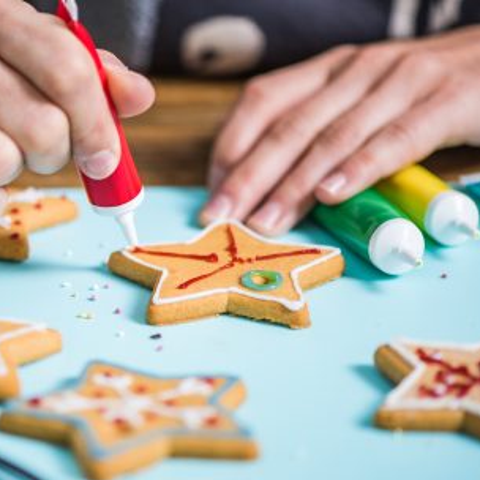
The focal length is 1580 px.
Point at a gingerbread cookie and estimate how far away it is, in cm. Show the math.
Position in the image: (136, 419)
Edges: (0, 419), (253, 441)
Span in pixels = sqrt((253 - 0)^2 + (441 - 419)^2) = 254 px
Real span: about 8.0 cm
Depth = focal length * real span / span in pixels = 1580 * 8.0 / 254 = 49.8 cm
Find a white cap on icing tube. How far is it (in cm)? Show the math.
Position in the image: (397, 247)
Edges: (373, 264), (420, 231)
Span in pixels = sqrt((420 - 373)^2 + (264 - 231)^2) = 57 px
Real span: about 2.2 cm
Depth = focal length * real span / span in pixels = 1580 * 2.2 / 57 = 61.0 cm
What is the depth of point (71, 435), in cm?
49.2
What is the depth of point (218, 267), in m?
0.592
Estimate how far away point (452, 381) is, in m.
0.518
